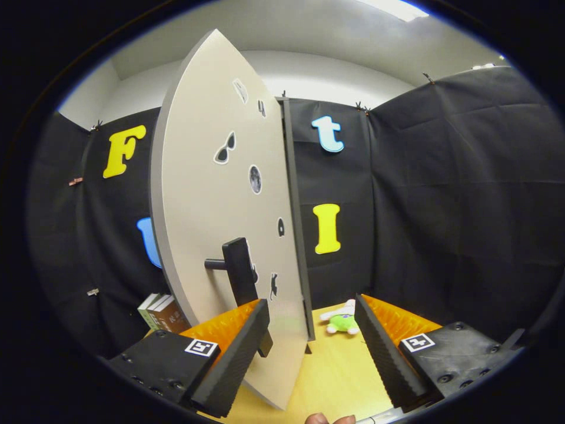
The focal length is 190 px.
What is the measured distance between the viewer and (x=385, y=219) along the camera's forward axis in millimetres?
1079

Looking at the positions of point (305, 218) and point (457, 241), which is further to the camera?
point (305, 218)

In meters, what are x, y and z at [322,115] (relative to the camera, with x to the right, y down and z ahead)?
(0.229, -0.706, 1.060)

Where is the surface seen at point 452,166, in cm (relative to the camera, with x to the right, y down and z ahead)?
(75.6, -25.4, 59.6)

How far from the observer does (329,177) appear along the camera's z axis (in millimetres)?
1086

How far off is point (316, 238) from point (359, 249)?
1.056 ft

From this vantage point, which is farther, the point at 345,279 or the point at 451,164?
the point at 345,279

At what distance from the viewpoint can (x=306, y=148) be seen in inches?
41.38

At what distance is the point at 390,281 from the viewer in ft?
3.506

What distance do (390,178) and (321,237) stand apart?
58.6 centimetres

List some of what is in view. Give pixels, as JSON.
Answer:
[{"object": "wooden table", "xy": [339, 371]}, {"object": "cabinet door", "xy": [209, 194]}]

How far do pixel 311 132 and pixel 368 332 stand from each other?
45.47 inches

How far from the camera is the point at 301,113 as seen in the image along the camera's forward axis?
40.69 inches

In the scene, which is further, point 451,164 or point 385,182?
point 385,182

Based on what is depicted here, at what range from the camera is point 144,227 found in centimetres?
74.1

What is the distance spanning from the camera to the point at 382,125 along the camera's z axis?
3.234 ft

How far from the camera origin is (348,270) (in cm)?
113.3

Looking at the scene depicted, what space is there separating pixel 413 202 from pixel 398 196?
0.117 m
